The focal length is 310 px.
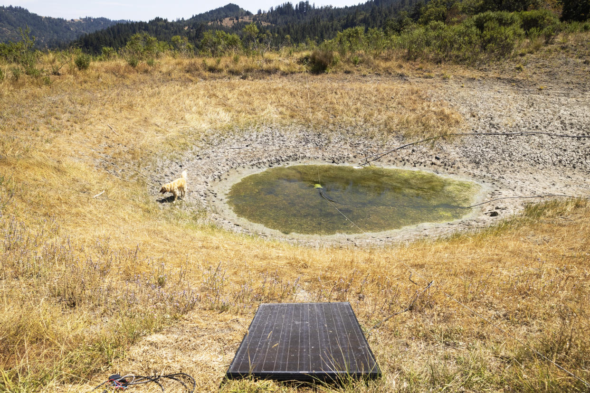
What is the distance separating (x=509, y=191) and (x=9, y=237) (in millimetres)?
11789

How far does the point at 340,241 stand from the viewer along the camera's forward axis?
24.1 feet

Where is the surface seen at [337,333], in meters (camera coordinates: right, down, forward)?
(0.39, 1.24, 2.86)

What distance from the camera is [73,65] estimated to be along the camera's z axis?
15.0 m

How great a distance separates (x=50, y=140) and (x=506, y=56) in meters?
21.3

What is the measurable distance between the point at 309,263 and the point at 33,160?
25.0 ft

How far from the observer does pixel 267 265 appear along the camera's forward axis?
512 cm

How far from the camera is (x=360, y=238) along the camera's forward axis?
7477mm

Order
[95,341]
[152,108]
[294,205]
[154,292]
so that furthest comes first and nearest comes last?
[152,108], [294,205], [154,292], [95,341]

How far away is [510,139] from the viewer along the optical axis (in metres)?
12.4

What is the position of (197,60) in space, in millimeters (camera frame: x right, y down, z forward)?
(-5772, -8018, 18609)

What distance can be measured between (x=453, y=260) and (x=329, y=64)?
53.7 feet

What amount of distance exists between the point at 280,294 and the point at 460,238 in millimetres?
4756

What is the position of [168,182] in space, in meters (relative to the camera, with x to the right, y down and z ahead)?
(-4.00, -0.44, 9.99)

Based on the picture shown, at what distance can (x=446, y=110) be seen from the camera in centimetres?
1413

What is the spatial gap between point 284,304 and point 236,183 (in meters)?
7.54

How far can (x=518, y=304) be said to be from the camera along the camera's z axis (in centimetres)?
367

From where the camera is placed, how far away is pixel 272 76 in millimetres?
18078

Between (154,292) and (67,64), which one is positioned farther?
(67,64)

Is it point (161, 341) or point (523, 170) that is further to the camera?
point (523, 170)

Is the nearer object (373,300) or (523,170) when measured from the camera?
(373,300)

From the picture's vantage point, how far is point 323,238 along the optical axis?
7531 mm

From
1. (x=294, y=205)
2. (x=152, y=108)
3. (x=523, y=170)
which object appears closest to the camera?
(x=294, y=205)
